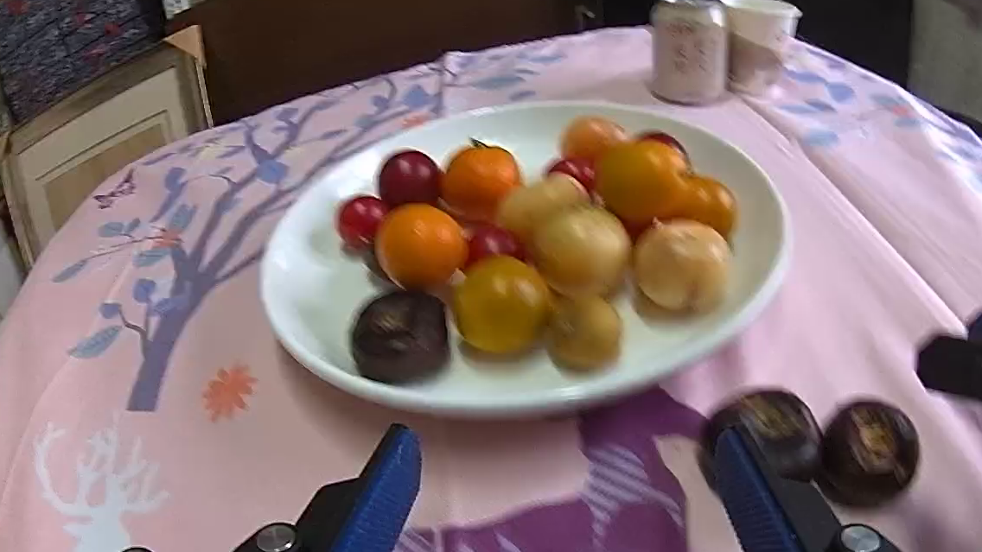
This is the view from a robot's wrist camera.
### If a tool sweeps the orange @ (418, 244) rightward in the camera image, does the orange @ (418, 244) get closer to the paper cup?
yes

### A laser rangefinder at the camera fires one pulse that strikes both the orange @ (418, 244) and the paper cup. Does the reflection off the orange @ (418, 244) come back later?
no

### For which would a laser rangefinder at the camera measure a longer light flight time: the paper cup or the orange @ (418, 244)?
the paper cup

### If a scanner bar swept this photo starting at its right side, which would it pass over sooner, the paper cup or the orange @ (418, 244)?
the paper cup

